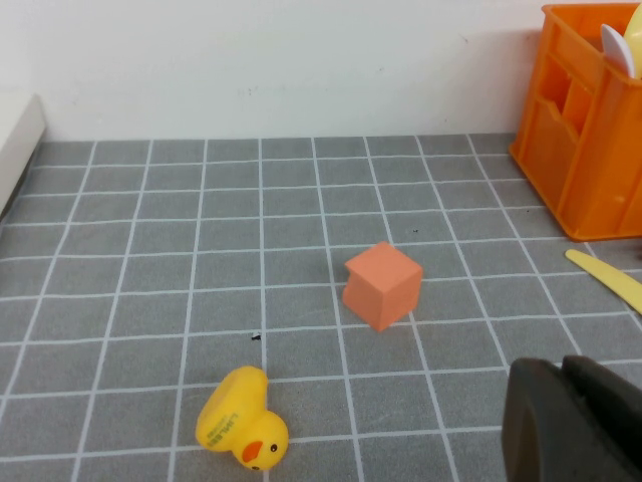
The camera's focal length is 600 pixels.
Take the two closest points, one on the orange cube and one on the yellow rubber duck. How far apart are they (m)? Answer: 0.092 meters
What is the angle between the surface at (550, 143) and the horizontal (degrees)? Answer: 88 deg
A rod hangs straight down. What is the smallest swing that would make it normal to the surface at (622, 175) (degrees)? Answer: 88 deg
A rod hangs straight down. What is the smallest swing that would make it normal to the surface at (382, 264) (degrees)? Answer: 1 deg
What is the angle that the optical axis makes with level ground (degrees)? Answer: 39 deg
